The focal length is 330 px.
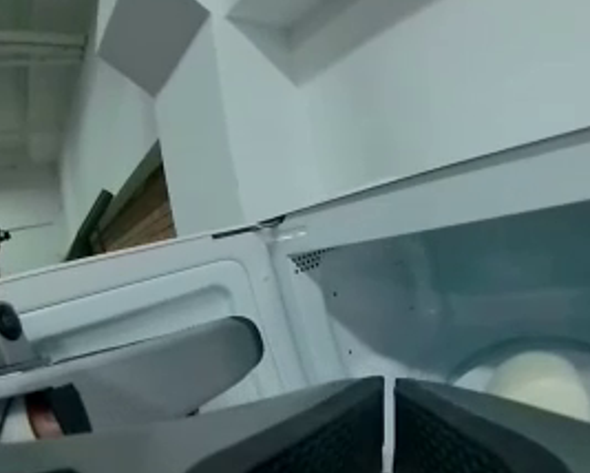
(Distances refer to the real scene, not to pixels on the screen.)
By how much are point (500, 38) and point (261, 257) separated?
0.457 metres

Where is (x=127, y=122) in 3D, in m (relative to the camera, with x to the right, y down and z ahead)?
(-0.763, -0.486, 1.448)

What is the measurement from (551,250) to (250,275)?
0.351 metres

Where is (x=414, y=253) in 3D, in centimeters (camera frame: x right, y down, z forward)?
(16.1, 2.4, 43.6)

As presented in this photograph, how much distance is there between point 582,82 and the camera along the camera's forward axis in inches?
12.03

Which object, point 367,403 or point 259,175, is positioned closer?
point 367,403

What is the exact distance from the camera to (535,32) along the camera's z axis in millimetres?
337

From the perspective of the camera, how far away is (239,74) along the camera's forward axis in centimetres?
65.9

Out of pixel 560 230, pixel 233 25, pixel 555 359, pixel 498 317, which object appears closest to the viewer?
pixel 555 359

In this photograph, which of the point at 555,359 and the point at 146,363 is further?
the point at 555,359

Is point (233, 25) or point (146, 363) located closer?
point (146, 363)

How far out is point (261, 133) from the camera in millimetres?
673

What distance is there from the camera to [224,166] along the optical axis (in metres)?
0.666

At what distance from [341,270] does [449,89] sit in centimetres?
35.6

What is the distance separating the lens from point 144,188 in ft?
5.944

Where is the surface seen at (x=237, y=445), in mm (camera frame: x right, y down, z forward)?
(-15, 48, 73)

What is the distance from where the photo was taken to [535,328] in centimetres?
35.6

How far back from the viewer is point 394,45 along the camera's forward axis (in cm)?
52.5

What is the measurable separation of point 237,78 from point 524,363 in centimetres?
68.3

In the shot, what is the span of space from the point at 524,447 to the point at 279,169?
66.3 cm

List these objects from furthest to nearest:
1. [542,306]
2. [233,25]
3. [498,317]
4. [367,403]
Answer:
[233,25], [498,317], [542,306], [367,403]

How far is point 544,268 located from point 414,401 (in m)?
0.373

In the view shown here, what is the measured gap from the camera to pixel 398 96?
53.9cm
